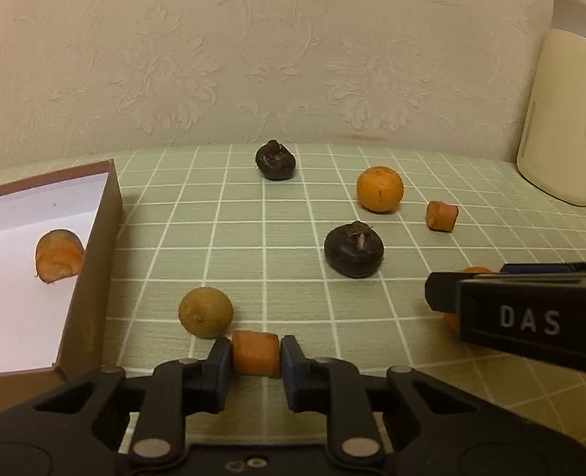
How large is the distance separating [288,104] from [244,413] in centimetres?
36.7

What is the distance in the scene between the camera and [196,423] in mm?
134

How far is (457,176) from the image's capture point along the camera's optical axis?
37.6cm

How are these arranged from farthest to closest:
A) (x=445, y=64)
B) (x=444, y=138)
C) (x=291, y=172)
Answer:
1. (x=444, y=138)
2. (x=445, y=64)
3. (x=291, y=172)

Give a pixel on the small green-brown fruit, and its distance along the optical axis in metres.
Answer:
(206, 311), 0.164 metres

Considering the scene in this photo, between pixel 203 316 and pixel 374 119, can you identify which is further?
pixel 374 119

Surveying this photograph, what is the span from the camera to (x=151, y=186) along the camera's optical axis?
12.59 inches

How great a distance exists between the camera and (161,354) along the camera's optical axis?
0.165 metres

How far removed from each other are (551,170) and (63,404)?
19.75 inches

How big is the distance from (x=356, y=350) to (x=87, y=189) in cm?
24.5

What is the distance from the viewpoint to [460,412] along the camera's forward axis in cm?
7.4

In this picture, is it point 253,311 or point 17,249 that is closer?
point 253,311

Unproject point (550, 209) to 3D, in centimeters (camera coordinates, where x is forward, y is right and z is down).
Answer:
(33.6, 30.5, -3.9)

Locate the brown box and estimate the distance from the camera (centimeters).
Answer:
[95, 273], 17.2 centimeters

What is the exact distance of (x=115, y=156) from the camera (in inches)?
14.90

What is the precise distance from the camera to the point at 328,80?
0.404 metres

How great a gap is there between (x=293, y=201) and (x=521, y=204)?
0.855 feet

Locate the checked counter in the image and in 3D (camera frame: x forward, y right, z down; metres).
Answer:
(181, 226), at (0.264, -0.086, -0.010)

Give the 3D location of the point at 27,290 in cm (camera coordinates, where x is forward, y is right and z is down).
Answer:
(19.0, -18.0, 3.3)

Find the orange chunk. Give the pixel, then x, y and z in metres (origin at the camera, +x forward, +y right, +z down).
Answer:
[255, 353], at (0.143, -0.015, 0.048)

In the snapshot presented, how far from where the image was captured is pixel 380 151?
1.363ft
